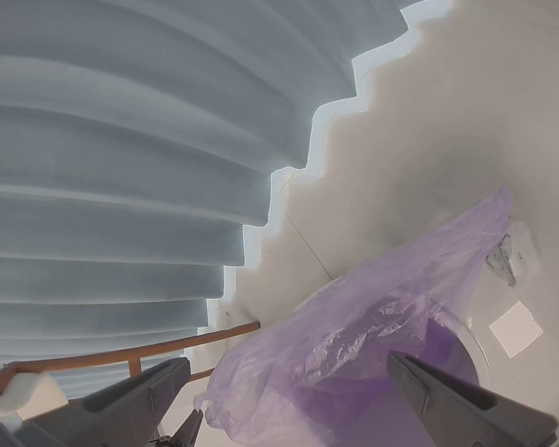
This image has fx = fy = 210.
Please identify which of pixel [136, 364] and pixel [455, 133] is nearest the camera.
Answer:
pixel [455, 133]
How far off is pixel [267, 193] from whoever took this picture? Use metres. Number only.
Answer:
0.617
closer one? pixel [156, 260] / pixel [414, 209]
Answer:
pixel [414, 209]
Range to pixel [196, 92]? Use metres. Number only.
Answer:
0.362
What is the true 3D distance from pixel [455, 133] to pixel [156, 260]? Use metres. Number only.
Answer:
0.722
Give the 3D distance separating pixel [267, 193] and pixel [196, 92]. Use metres. Number only.
Answer:
0.323
Give me the depth of pixel [263, 189]. Use metres. Number only.
Answer:
0.608
